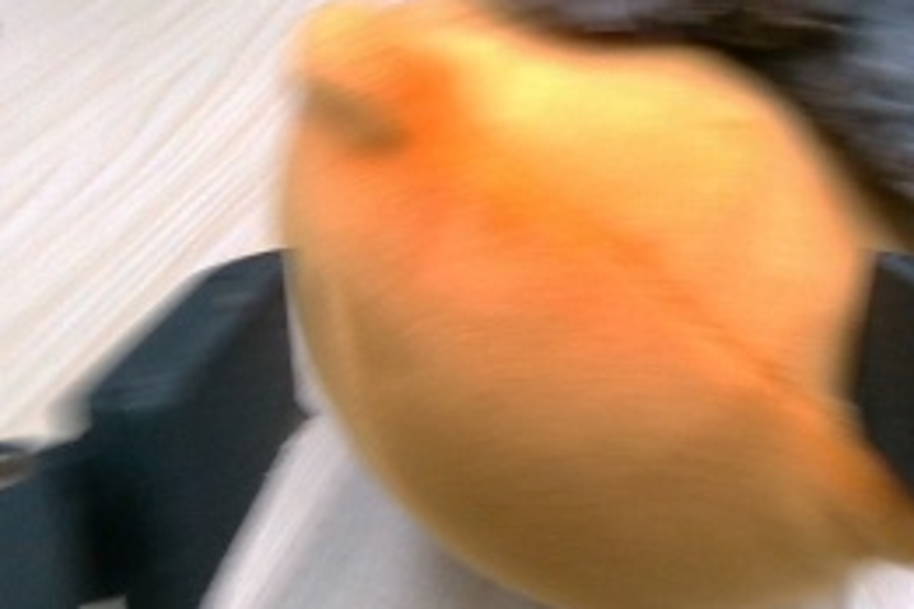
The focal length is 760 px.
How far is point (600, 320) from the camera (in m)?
0.083
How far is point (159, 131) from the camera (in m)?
0.306
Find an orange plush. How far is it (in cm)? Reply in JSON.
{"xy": [583, 229], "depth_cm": 8.4}
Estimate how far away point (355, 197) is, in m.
0.091
